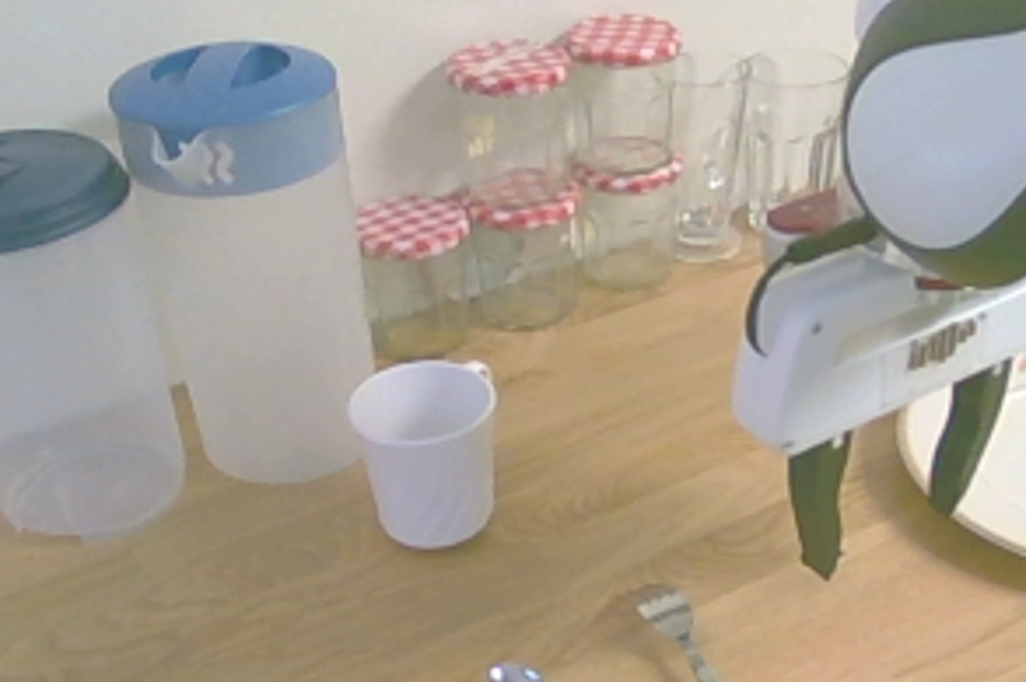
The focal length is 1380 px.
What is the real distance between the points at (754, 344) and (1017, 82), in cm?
19.2
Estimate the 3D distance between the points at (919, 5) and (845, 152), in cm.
14.7
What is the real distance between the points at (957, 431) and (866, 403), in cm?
10.4
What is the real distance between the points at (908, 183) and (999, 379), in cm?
26.5
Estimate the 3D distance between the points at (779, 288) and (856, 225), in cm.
4.7
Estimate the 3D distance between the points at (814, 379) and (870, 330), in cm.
3.5
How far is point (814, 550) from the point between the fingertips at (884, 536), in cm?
5.1
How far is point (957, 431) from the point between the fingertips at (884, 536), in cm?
6.6
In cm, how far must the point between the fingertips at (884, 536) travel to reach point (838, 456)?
9.5
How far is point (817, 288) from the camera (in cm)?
57.2
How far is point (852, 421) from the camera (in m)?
0.619
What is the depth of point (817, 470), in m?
0.641
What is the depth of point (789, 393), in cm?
58.2
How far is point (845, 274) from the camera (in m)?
0.582
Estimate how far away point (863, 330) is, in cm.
59.5
